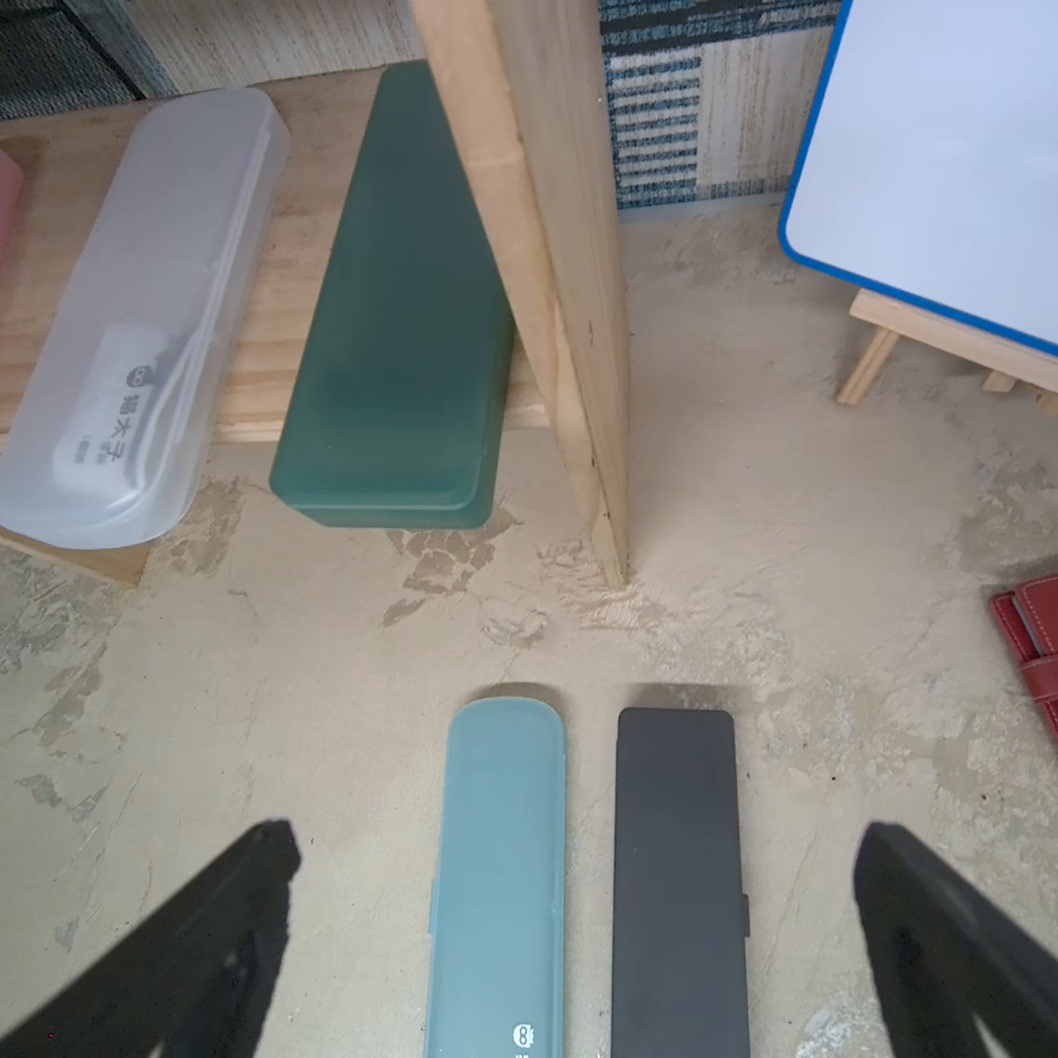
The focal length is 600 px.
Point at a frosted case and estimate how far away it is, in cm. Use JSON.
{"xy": [100, 465], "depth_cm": 21.7}
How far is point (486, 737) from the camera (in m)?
0.381
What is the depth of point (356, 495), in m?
0.194
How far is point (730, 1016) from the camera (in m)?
0.301
